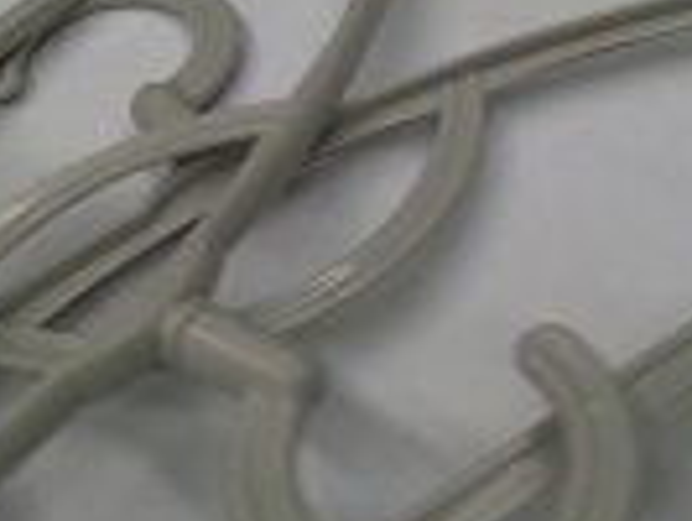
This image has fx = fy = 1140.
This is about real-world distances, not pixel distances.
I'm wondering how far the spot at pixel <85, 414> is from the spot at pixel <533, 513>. around 8.8 cm
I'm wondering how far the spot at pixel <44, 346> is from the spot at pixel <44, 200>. around 4.1 cm
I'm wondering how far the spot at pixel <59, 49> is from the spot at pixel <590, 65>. around 13.2 cm
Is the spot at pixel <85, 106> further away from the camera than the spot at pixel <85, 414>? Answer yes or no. yes
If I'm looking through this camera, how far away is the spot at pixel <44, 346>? around 22.7 cm
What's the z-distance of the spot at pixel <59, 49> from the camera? around 28.8 cm
